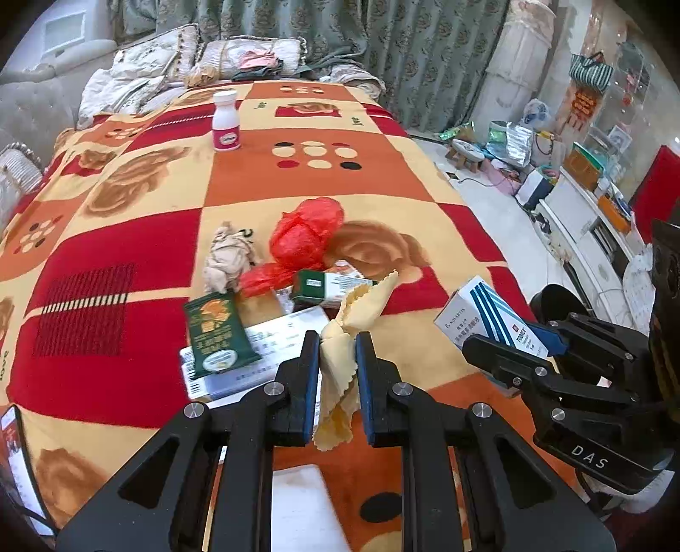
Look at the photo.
Can you measure point (378,491) to point (160,159)? (in cm) 54.3
Point (482,378): how much farther than point (128,350)? (in cm) 3.8
Q: distance between point (316,295) and point (482,378)? (in cm) 17.8
Which lies at the greater depth: point (198,242) or point (378,491)? point (198,242)
Estimate the camera's range to point (160,159). (in cm) 35.1
What's the range from the camera to point (316,295)? (in cm) 20.6
If I'm looking through this camera, how far away is point (231,204)? (in cm) 30.4
